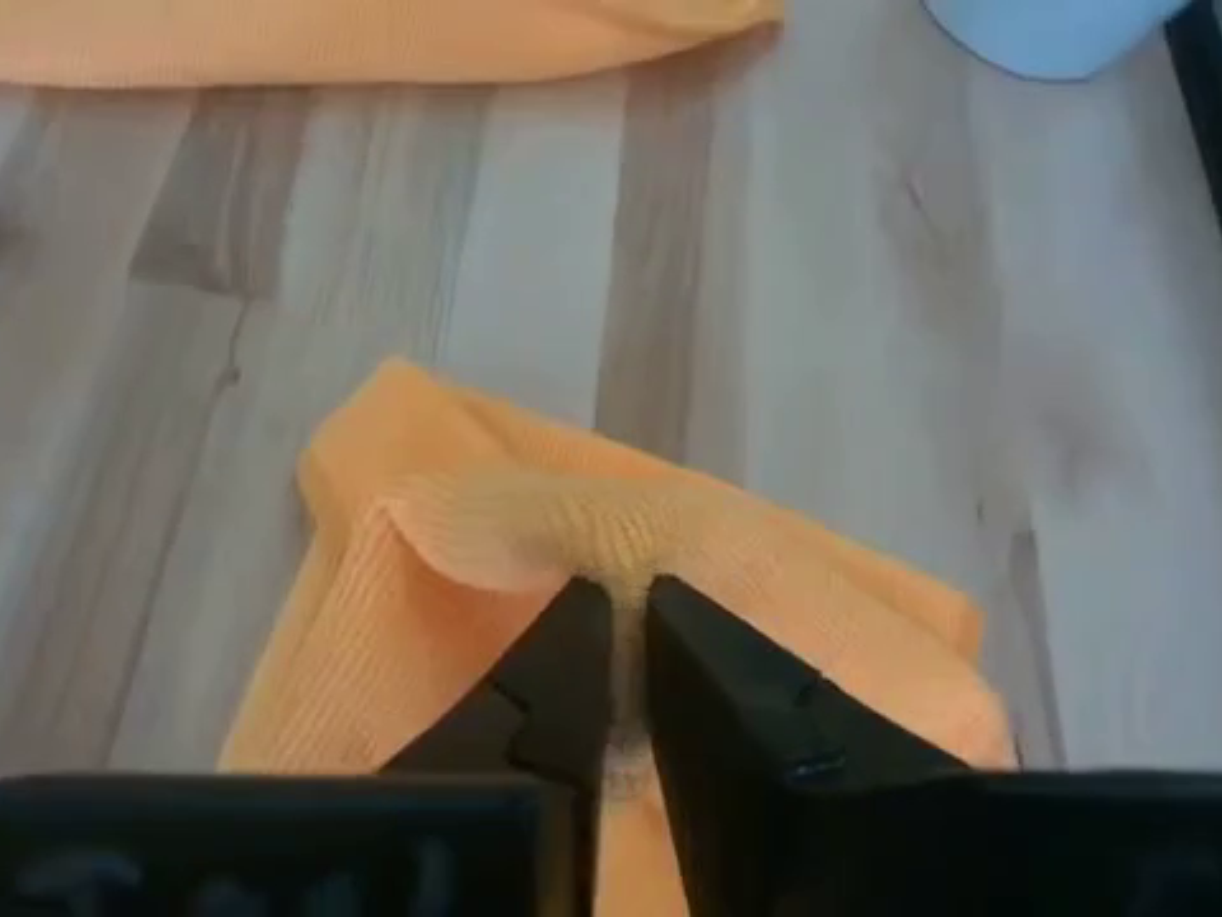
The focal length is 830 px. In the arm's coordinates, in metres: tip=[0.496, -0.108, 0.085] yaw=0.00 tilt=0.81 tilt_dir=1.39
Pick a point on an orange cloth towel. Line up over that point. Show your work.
Orange cloth towel: pixel (474, 500)
Spot straight below the gripper: (511, 711)
Offset right in the picture ≈ -0.016 m
Offset up in the picture ≈ 0.029 m
Picture right, in the arm's axes = (cos(yaw), sin(yaw)) = (cos(0.00), sin(0.00)) = (1.000, 0.000)
Picture up, in the arm's axes = (-sin(yaw), cos(yaw)) = (0.000, 1.000)
Move = offset right · picture right + offset up · picture up = -0.016 · (1.000, 0.000) + 0.029 · (0.000, 1.000) = (-0.016, 0.029) m
New position = tip + move = (0.496, -0.108) + (-0.016, 0.029) = (0.480, -0.079) m
Length of the move = √((-0.016)² + 0.029²) = 0.033 m
Lined up before moving (within 0.02 m)? 0.033 ≥ 0.02, so no
